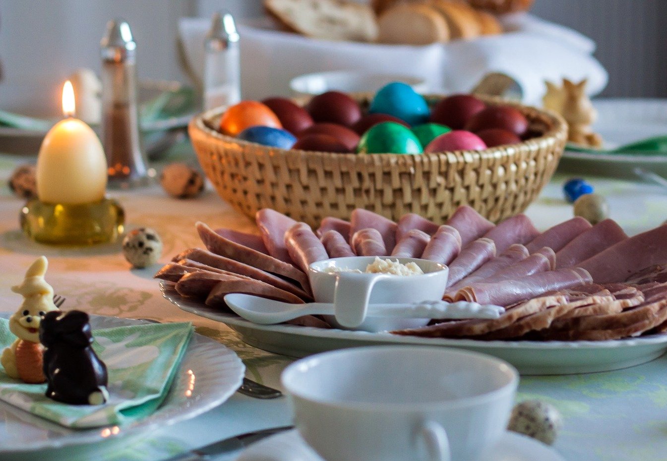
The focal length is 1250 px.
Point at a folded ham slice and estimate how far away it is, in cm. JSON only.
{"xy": [523, 286], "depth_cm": 72.9}
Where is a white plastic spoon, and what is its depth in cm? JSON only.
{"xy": [405, 311], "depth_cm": 68.2}
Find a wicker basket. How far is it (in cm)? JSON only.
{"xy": [381, 175], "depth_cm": 95.5}
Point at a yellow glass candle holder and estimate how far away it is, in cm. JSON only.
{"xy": [73, 222], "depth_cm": 101.0}
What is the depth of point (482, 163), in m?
0.97
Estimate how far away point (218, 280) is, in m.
0.73
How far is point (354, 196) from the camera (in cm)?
96.5
